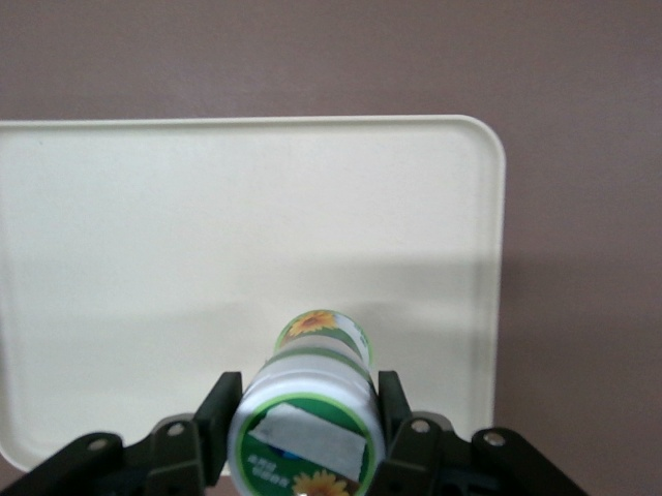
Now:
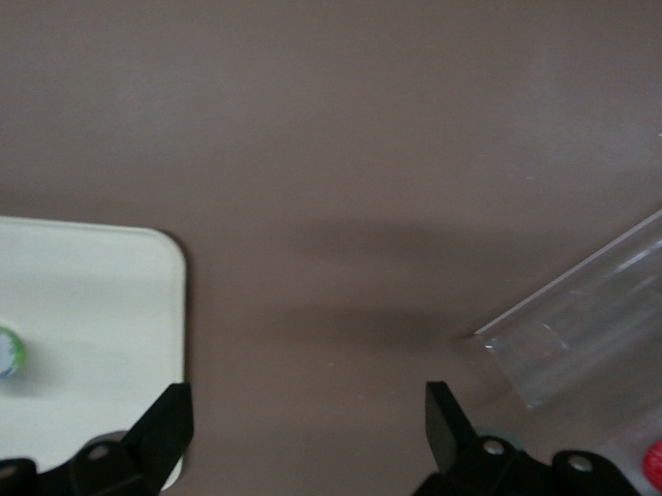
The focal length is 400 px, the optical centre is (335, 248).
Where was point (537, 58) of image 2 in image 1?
out of view
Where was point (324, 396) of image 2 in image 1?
out of view
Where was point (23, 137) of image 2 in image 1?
[302, 23]
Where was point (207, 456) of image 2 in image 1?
[515, 424]
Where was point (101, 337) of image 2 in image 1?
[390, 272]
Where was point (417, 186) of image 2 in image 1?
out of view
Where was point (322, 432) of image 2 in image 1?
out of view
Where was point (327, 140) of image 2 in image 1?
out of view
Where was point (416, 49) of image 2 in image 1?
out of view
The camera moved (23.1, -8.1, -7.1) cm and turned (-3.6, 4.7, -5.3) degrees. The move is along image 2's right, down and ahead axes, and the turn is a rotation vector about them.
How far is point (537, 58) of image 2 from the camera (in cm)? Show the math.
Match in image 1: out of view, so can't triangulate
Estimated depth ≈ 33.4 cm
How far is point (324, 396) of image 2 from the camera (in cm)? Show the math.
Match in image 1: out of view, so can't triangulate
Estimated depth ≈ 39.0 cm
